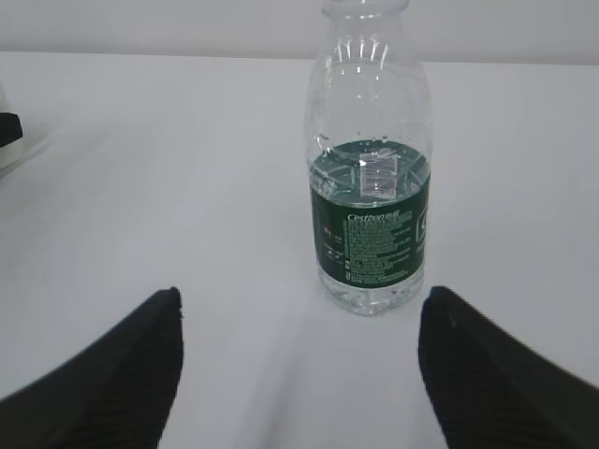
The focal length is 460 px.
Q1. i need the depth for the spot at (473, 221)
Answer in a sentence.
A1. Judging by eye, the spot at (473, 221) is 304mm from the camera.

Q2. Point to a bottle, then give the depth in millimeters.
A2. (371, 201), 203mm

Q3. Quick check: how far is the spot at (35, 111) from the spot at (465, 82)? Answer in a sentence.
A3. The real-world distance between the spot at (35, 111) and the spot at (465, 82) is approximately 445mm.

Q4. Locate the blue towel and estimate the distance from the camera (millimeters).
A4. I can't spot any blue towel.

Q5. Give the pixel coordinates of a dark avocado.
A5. I can't spot any dark avocado.

